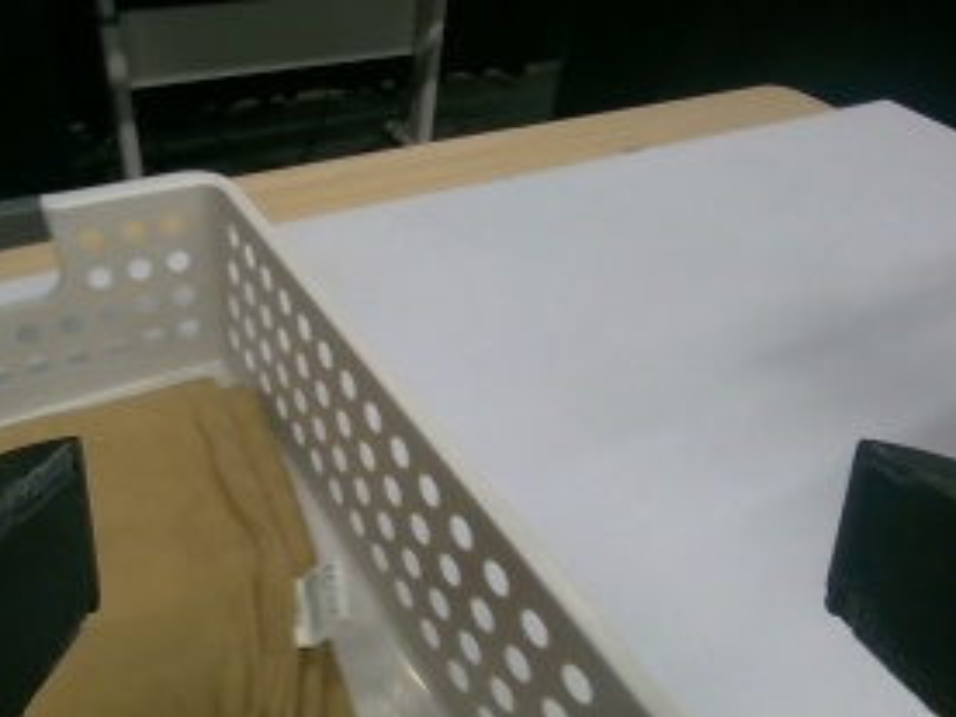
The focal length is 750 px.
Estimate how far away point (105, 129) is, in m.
1.84
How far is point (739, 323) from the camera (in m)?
0.39
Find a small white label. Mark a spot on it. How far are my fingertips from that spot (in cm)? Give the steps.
Where the fingertips would meet: pixel (459, 466), depth: about 11.4 cm
Small white label: pixel (320, 590), depth: about 22.1 cm
Forward = object depth - fingertip depth = 22.1 - 11.4 = 10.7 cm
Right of the fingertips: about -3.2 cm
Down from the fingertips: about 4.4 cm
Total distance = sqrt(forward^2 + right^2 + down^2) = sqrt(10.7^2 + (-3.2)^2 + 4.4^2) = 12.0 cm
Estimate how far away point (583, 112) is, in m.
1.62
